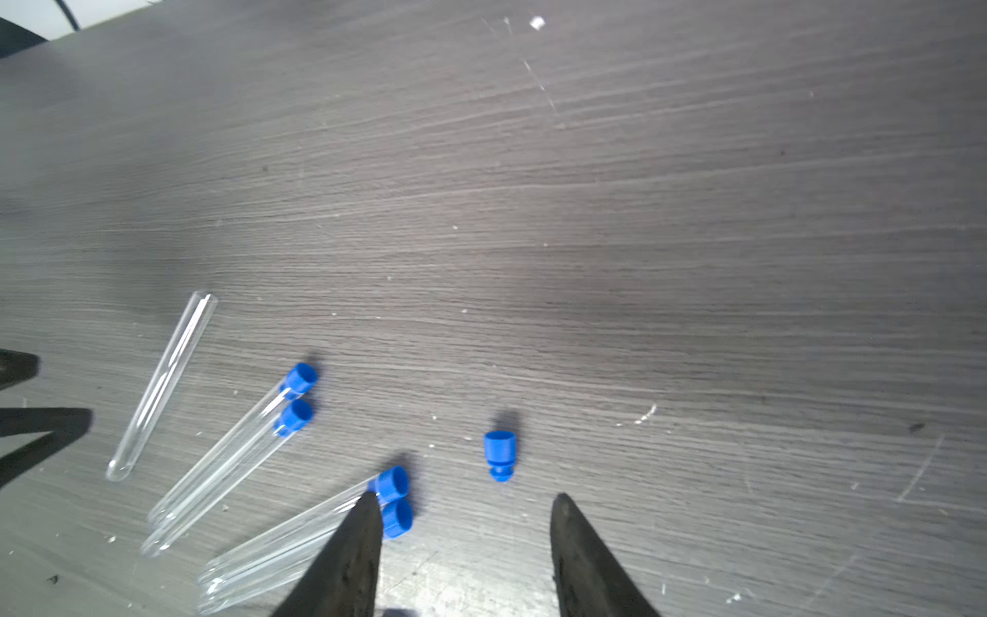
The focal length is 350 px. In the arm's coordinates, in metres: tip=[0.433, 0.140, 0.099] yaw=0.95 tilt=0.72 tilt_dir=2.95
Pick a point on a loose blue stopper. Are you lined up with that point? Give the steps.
Loose blue stopper: pixel (501, 454)
Where the gripper would land, going straight down: (538, 449)
Error right in the picture ≈ -0.016 m
Error up in the picture ≈ 0.000 m
Picture right, in the arm's axes = (cos(yaw), sin(yaw)) = (cos(0.95), sin(0.95)) = (0.582, 0.813)
Picture up, in the arm's axes = (-sin(yaw), cos(yaw)) = (-0.813, 0.582)
Move = error right · picture right + error up · picture up = -0.016 · (0.582, 0.813) + 0.000 · (-0.813, 0.582) = (-0.009, -0.013) m
Goal = tip + move = (0.433, 0.140) + (-0.009, -0.013) = (0.424, 0.127) m
Distance to move = √((-0.009)² + (-0.013)²) = 0.016 m
Lined up (within 0.02 m)? 0.016 < 0.02, so yes
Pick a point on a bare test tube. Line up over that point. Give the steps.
Bare test tube: pixel (160, 385)
Where the gripper would land, going straight down: (538, 449)
Error right in the picture ≈ -0.304 m
Error up in the picture ≈ 0.028 m
Picture right, in the arm's axes = (cos(yaw), sin(yaw)) = (cos(0.95), sin(0.95)) = (0.582, 0.813)
Picture up, in the arm's axes = (-sin(yaw), cos(yaw)) = (-0.813, 0.582)
Move = error right · picture right + error up · picture up = -0.304 · (0.582, 0.813) + 0.028 · (-0.813, 0.582) = (-0.200, -0.231) m
Goal = tip + move = (0.433, 0.140) + (-0.200, -0.231) = (0.233, -0.091) m
Distance to move = √((-0.200)² + (-0.231)²) = 0.306 m
Lined up already (within 0.02 m)? 0.306 ≥ 0.02, so no
